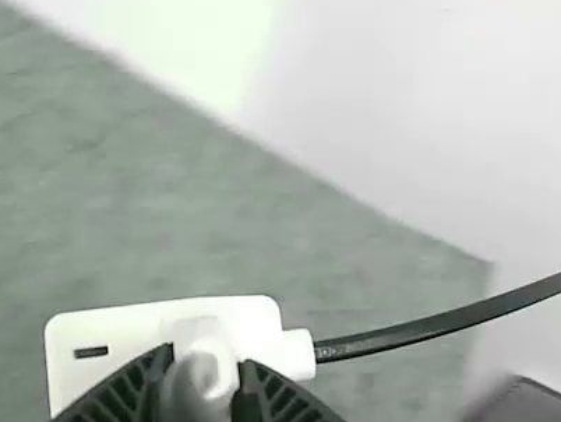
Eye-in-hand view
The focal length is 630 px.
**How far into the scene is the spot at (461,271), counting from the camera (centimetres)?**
39 cm

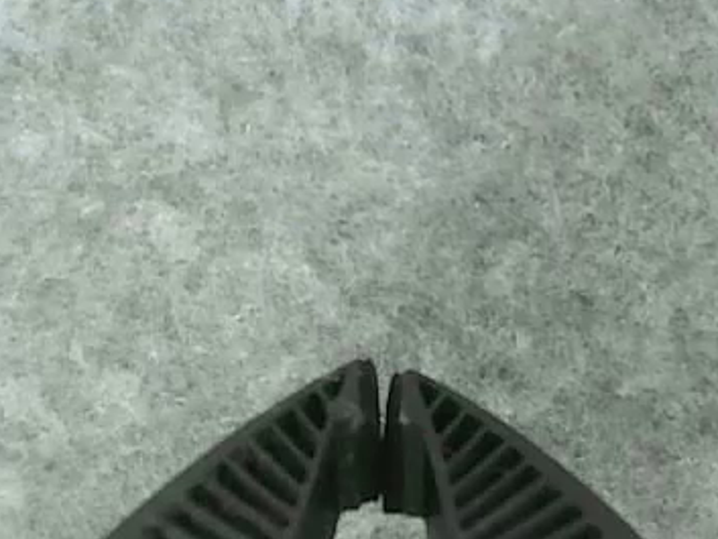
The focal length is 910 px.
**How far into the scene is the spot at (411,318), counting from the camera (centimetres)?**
16 cm

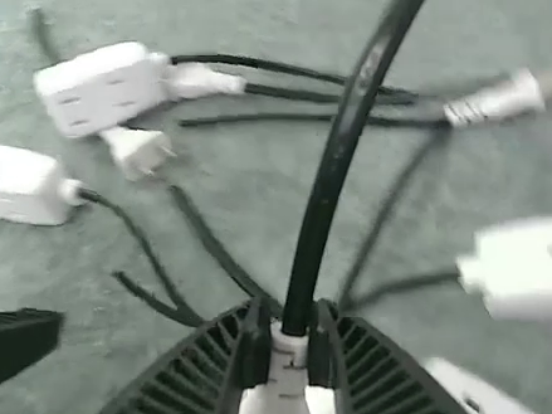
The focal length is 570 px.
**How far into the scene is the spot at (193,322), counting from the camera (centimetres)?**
21 cm

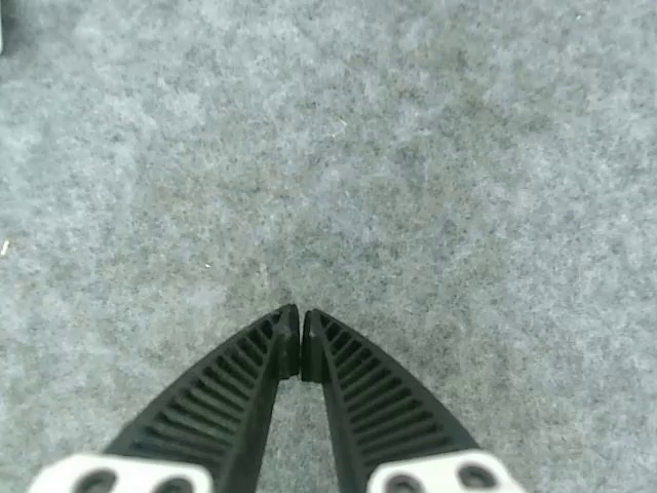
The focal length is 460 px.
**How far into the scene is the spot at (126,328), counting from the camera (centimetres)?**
13 cm

